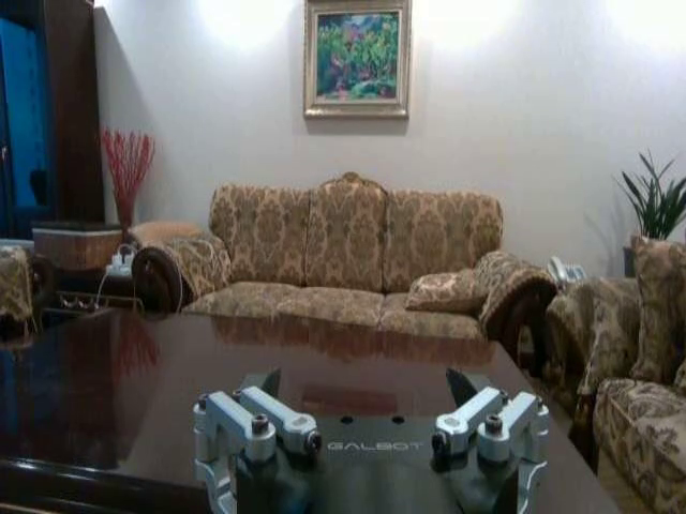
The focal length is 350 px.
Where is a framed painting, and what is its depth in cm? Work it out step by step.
Position in the image: (356, 38)
Endpoints: (304, 58), (409, 58)
Size in pixels = 409 − 304 = 105 px
True size ≈ 76.6 cm
Depth = focal length × true size ÷ size in pixels = 350 × 76.6 ÷ 105 = 255.3 cm
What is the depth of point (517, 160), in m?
2.449
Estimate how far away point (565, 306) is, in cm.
142.8
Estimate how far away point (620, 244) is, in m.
2.400
